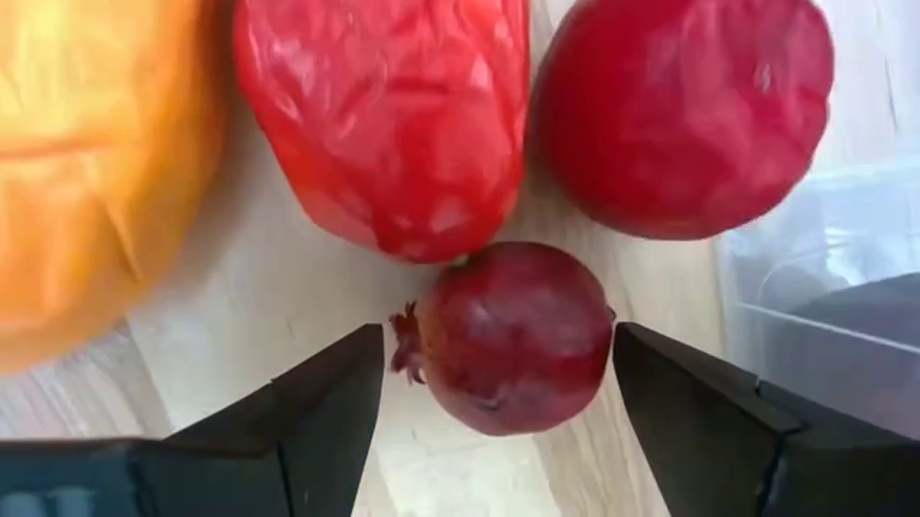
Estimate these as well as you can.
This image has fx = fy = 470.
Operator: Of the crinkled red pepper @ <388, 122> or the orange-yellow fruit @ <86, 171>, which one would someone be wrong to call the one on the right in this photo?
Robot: the orange-yellow fruit
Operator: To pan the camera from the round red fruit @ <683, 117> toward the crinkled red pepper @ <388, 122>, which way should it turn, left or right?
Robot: left
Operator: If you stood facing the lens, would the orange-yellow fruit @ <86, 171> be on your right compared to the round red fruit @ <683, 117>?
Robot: yes
